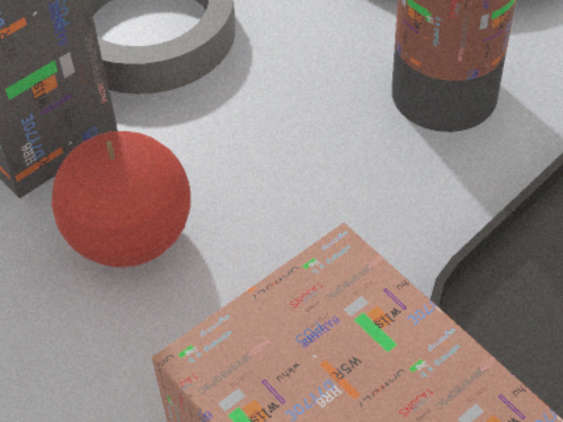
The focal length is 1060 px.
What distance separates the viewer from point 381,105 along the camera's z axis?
593 millimetres

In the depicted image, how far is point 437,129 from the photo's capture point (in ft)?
1.90

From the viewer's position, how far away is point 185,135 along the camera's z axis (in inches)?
22.96

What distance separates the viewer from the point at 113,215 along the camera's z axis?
486mm

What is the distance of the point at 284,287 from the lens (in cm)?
44.3

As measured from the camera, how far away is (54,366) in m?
0.50

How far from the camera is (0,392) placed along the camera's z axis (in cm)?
49.1

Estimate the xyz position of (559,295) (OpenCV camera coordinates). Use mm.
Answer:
(133, 41, 509)

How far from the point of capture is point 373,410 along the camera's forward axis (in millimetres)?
407

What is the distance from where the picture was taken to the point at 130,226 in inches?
19.25
